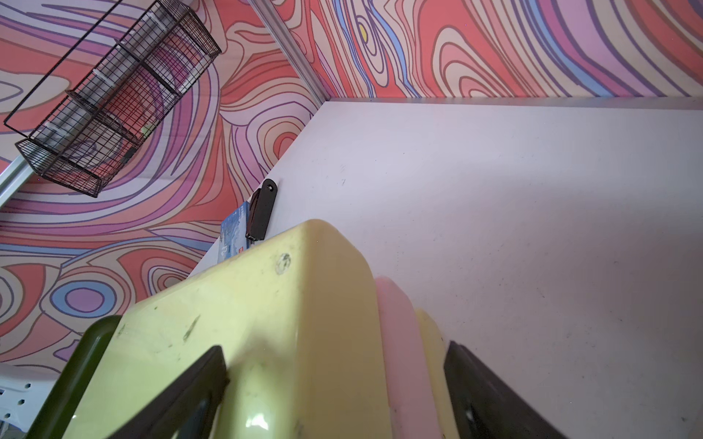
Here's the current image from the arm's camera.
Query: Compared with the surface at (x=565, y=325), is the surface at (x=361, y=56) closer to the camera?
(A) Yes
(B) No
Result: B
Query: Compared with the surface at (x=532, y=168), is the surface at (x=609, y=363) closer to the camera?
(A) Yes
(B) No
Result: A
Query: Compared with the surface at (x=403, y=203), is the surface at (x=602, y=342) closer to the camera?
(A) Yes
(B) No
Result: A
